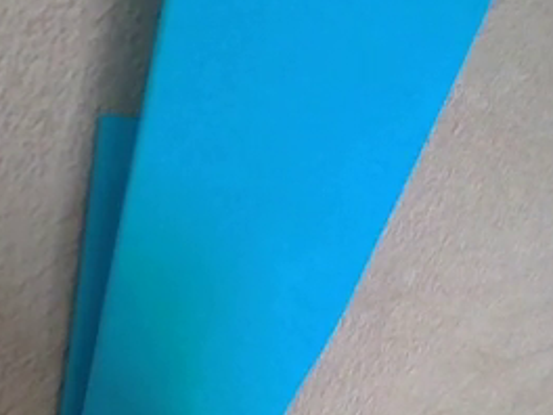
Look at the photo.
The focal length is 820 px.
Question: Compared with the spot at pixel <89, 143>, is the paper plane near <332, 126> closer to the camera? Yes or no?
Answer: no

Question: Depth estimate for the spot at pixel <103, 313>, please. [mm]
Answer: about 78 millimetres

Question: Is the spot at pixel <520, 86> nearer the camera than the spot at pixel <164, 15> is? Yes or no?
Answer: no

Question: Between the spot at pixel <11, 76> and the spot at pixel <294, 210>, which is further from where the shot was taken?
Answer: the spot at pixel <294, 210>

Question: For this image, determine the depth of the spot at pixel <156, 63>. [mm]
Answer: about 77 millimetres

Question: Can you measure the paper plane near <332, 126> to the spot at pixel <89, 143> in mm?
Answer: about 31 millimetres

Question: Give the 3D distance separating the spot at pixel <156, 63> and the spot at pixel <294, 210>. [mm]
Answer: about 26 millimetres

